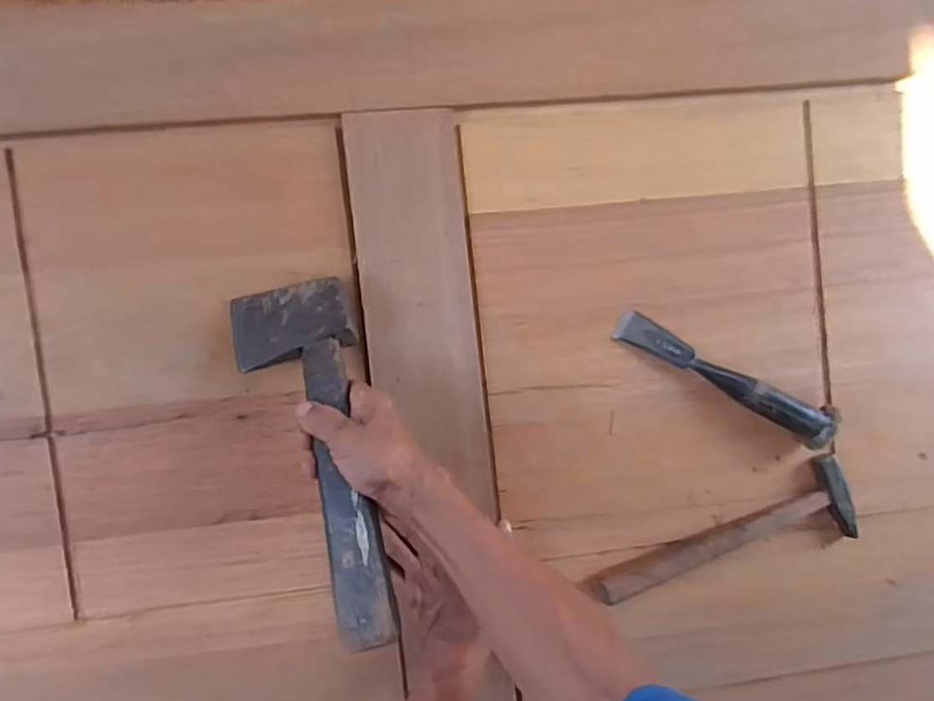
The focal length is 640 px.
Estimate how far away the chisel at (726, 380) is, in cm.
64.6
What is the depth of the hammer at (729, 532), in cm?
65.3
